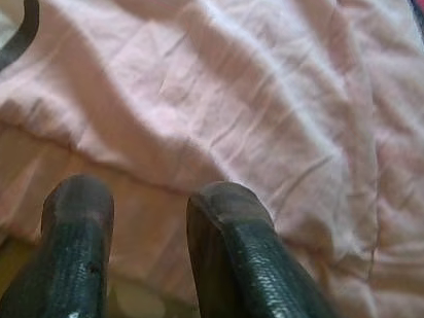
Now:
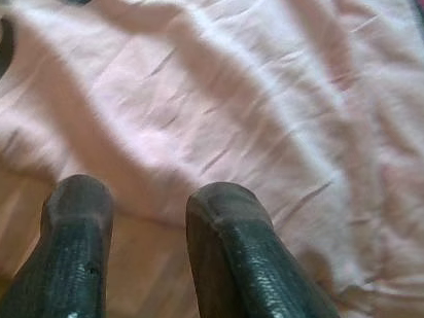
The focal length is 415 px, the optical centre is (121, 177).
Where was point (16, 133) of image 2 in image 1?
[39, 102]
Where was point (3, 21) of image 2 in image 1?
out of view
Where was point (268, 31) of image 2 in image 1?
[273, 20]
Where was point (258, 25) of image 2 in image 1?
[265, 14]
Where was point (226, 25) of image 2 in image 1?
[235, 13]
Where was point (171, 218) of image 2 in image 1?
[182, 186]
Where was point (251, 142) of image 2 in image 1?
[257, 120]
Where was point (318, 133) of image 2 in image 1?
[320, 112]
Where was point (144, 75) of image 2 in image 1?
[157, 57]
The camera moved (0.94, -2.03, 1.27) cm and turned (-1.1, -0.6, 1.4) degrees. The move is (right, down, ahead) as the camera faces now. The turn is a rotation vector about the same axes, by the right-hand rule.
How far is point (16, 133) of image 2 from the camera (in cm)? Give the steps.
Match in image 1: (39, 102)
Lens distortion: small
With the camera's turn undone = (39, 102) rotated by (1.1, 0.6, -1.4) degrees = (41, 96)
Disparity in y = 96 - 133 = -37 px
Pixels from centre = 96 - 177 = -81 px
Depth = (focal length · move down - pixels from centre · move ahead) / disparity = (415 · (-2.03) - (-81) · 1.27) / (-37) = (-842.45 - (-102.87)) / (-37) = -739.58 / (-37) = 20.0 cm
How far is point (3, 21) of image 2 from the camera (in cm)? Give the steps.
Match in image 1: out of view, so can't triangulate
Estimated depth ≈ 20.9 cm
